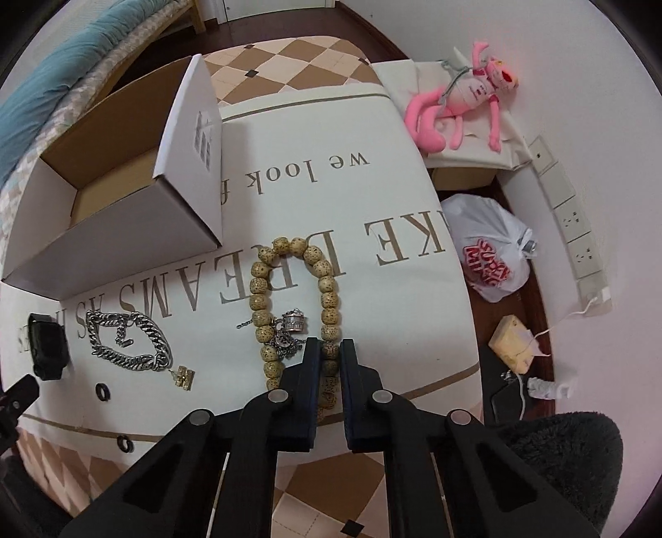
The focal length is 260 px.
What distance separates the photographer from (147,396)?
0.384 feet

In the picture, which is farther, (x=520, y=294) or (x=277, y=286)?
(x=520, y=294)

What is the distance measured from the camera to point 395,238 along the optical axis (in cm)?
14.6

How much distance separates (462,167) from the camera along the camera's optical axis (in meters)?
0.499

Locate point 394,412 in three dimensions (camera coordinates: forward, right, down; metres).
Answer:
(0.070, 0.020, 0.040)

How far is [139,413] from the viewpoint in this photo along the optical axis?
114mm

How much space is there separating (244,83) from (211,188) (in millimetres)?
149

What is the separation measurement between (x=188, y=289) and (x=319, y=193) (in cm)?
9.9

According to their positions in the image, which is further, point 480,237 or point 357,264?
point 480,237

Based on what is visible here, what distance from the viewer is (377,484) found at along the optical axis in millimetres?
111

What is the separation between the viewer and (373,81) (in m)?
0.187

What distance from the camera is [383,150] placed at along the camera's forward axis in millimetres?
164

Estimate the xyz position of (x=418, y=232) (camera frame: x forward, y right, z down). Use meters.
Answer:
(0.148, 0.055, -0.030)

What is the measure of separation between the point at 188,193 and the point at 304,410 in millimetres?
101

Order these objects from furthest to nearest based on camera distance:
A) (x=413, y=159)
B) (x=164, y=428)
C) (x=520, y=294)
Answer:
1. (x=520, y=294)
2. (x=413, y=159)
3. (x=164, y=428)

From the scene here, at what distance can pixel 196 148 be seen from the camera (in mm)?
109

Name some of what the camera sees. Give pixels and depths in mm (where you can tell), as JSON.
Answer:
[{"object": "beads", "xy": [328, 300], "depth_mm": 131}, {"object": "toy", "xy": [463, 103], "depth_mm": 471}, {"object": "bag", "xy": [492, 247], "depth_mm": 448}, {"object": "charm", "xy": [183, 376], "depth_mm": 122}, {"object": "small chain", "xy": [289, 331]}]

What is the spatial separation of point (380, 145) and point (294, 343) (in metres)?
0.147
